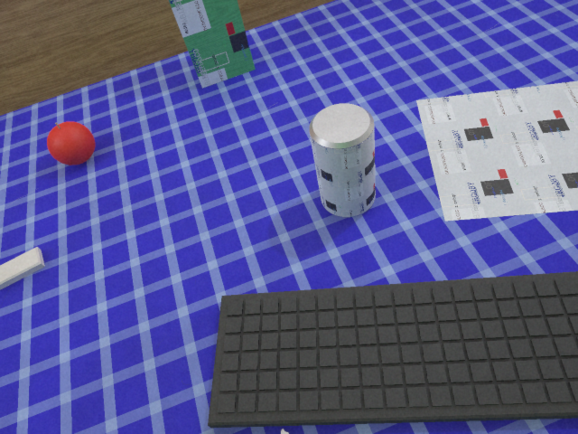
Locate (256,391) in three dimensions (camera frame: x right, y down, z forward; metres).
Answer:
(-0.031, 0.161, 0.419)

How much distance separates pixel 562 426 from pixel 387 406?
142mm

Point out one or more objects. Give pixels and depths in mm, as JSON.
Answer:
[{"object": "keyboard", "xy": [399, 353], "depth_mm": 417}, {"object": "can", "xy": [344, 158], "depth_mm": 451}]

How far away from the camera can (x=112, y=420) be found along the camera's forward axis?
0.44 meters

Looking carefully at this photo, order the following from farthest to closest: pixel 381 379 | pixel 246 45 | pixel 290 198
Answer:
pixel 246 45
pixel 290 198
pixel 381 379

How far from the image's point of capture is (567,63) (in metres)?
0.63

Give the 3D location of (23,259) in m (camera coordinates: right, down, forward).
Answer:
(-0.332, 0.053, 0.565)

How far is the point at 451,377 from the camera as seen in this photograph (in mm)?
395

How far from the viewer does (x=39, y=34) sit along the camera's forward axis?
844 mm

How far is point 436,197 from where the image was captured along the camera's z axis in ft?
1.74

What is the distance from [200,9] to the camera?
64.1cm

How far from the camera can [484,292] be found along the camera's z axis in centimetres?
43.6

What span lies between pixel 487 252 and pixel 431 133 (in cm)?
18.8

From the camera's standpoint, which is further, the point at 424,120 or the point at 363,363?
the point at 424,120

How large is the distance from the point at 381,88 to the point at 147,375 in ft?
1.62

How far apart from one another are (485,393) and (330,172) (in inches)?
9.79

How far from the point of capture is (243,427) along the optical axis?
0.41 meters

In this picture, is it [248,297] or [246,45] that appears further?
[246,45]
